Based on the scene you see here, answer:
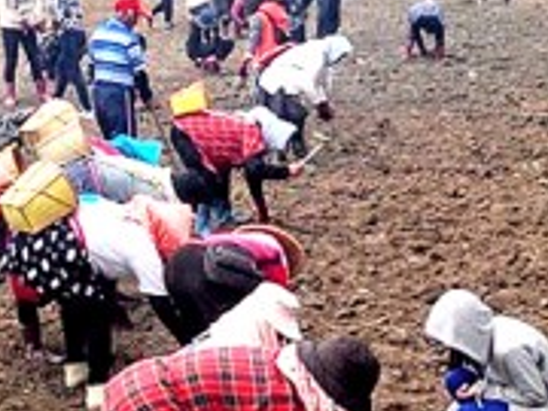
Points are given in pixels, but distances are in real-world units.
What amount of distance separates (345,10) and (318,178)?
40.4 ft

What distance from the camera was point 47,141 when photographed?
6942 mm

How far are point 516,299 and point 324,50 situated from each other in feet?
12.7

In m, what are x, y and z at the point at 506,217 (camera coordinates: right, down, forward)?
(1.60, 0.09, 9.49)

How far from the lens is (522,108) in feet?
44.8

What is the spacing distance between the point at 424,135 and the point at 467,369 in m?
6.90

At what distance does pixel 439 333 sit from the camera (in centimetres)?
555

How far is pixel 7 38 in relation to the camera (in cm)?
1389

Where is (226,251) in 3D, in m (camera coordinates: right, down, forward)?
(-0.20, 0.19, 5.68)

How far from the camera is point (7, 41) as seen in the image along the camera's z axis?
45.8 ft

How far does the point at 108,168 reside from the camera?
6978mm

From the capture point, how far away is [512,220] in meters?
9.40

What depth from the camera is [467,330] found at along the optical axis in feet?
18.2

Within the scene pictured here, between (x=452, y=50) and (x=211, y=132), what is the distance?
1003 cm

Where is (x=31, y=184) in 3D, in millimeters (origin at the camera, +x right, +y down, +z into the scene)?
(-1089, -96, 6095)

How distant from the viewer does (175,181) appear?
26.5ft
